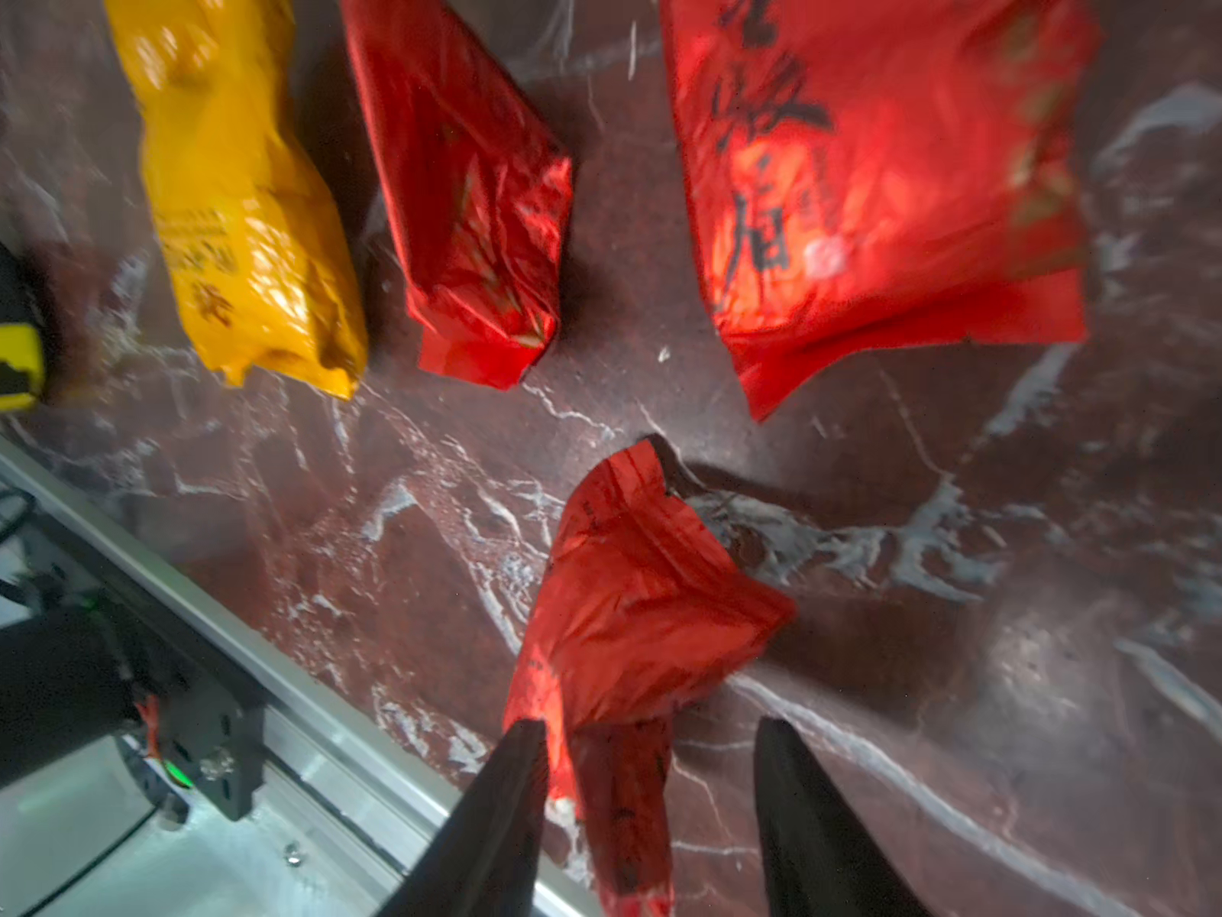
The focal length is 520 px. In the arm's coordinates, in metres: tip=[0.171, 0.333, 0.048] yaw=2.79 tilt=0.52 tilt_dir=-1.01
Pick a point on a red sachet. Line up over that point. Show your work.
Red sachet: pixel (641, 603)
Going straight down, the gripper lands at: (713, 644)
Error right in the picture ~ -0.002 m
Error up in the picture ~ 0.026 m
Picture right, in the arm's axes = (cos(yaw), sin(yaw)) = (cos(2.79), sin(2.79)) = (-0.939, 0.344)
Picture up, in the arm's axes = (-sin(yaw), cos(yaw)) = (-0.344, -0.939)
Move = error right * picture right + error up * picture up = -0.002 * (-0.939, 0.344) + 0.026 * (-0.344, -0.939) = (-0.007, -0.025) m
Target = tip + move = (0.171, 0.333) + (-0.007, -0.025) = (0.164, 0.308) m
Length of the move = sqrt((-0.007)**2 + (-0.025)**2) = 0.026 m
Lined up already (within 0.02 m)? 0.026 >= 0.02, so no
